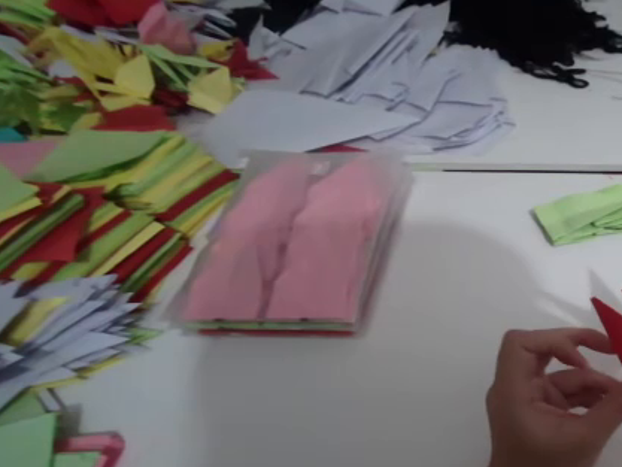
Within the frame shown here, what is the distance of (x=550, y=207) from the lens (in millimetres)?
421

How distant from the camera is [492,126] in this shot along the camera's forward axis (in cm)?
54.3

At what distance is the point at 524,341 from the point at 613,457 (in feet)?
0.462

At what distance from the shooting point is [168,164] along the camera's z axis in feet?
2.008

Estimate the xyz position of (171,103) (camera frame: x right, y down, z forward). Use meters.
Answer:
(-0.122, -0.169, 0.728)

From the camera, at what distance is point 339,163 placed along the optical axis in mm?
518

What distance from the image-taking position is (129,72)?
0.720 metres

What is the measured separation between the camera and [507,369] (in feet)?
0.694

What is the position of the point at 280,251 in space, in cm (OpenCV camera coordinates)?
(-2.6, 1.8, 45.4)

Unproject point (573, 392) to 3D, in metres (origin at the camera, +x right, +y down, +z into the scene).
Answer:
(0.121, 0.104, 0.220)

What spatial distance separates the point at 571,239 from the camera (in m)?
0.386

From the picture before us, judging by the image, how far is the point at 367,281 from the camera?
415 mm

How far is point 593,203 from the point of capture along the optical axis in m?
0.396
